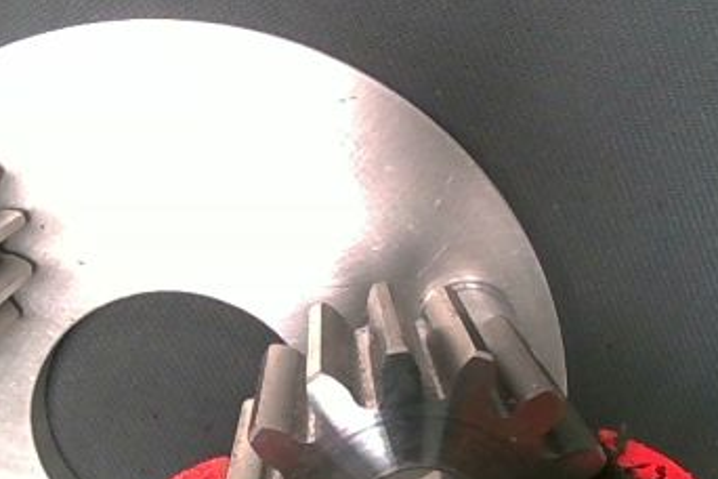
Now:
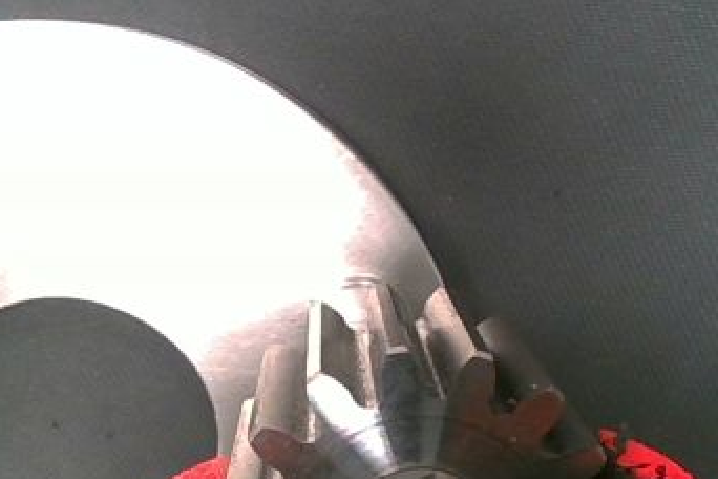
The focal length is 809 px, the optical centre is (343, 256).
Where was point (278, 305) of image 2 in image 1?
hidden
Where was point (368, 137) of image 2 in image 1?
[479, 144]
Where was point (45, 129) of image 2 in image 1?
[172, 126]
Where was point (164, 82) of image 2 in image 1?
[292, 85]
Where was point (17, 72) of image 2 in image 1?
[149, 70]
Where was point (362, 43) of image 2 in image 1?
[479, 52]
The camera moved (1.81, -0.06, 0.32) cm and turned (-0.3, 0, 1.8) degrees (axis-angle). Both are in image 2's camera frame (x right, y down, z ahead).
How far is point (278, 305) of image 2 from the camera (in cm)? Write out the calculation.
In image 1: hidden, so can't triangulate
Estimated depth ≈ 13.1 cm
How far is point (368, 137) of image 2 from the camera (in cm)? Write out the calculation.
In image 1: (479, 144)
Lens distortion: small
Without the rotation = (479, 144) rotated by (0.3, 0, -1.8) degrees = (475, 135)
Shift in x = 475 − 368 = 107 px
Pixels from centre = 475 − 343 = 132 px
Depth = (focal length × move right − pixels from centre × move ahead) / shift = (809 × 1.81 − 132 × 0.32) / 107 = (1464.29 − 42.24) / 107 = 1422.05 / 107 = 13.3 cm
